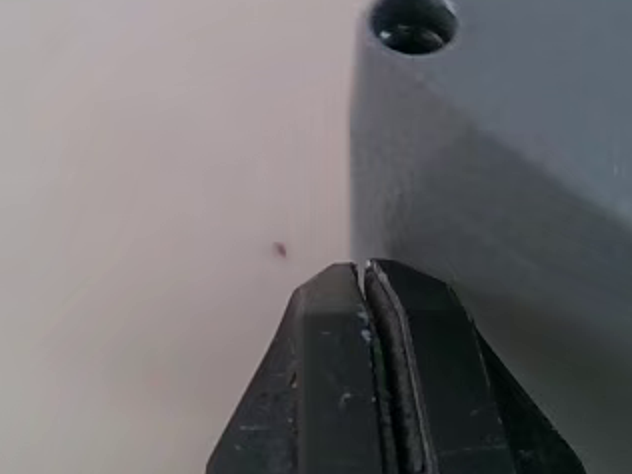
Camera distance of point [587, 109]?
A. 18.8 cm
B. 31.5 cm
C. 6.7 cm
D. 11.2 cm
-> C
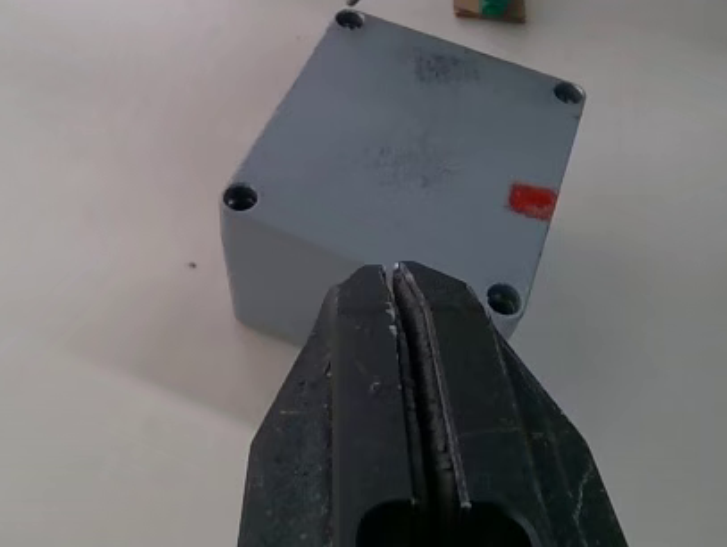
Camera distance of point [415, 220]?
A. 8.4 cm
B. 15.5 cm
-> B
